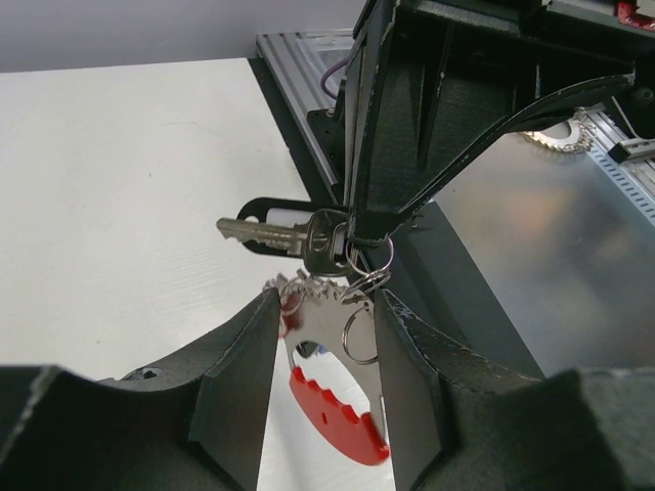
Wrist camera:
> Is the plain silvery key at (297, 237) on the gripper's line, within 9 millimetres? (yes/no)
no
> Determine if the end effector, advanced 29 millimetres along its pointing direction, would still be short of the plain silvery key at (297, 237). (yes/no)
no
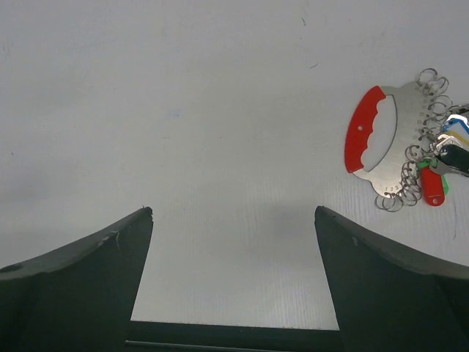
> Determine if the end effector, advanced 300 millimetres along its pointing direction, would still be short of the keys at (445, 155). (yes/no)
no
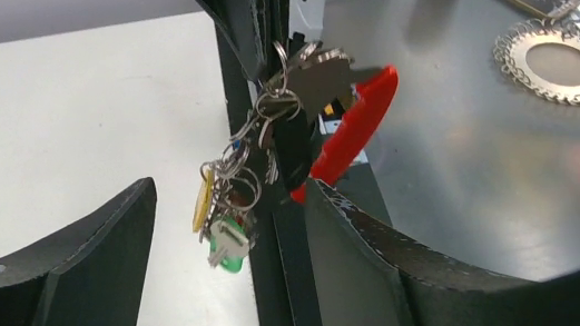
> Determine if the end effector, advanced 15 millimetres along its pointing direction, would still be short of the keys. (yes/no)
yes
